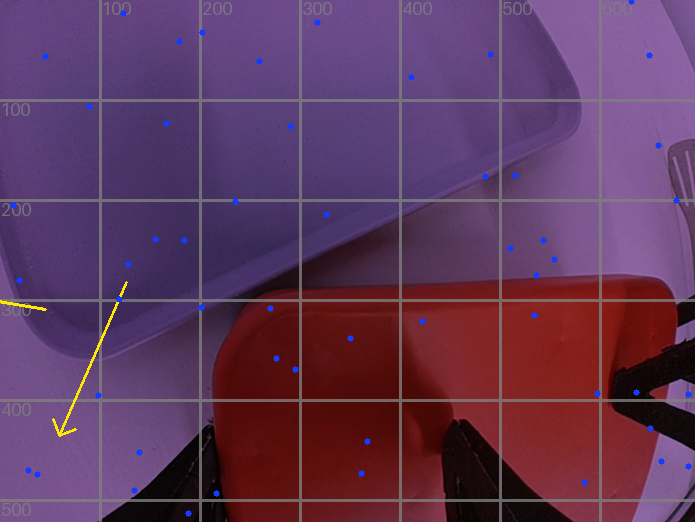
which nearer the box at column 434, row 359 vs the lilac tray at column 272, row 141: box
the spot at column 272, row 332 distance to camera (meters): 0.082
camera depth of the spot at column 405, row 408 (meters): 0.090
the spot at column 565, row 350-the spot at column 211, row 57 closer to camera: spot at column 565, row 350
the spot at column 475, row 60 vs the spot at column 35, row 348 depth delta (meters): 0.051
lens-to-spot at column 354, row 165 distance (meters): 0.149
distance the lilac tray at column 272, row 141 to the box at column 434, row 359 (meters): 0.102
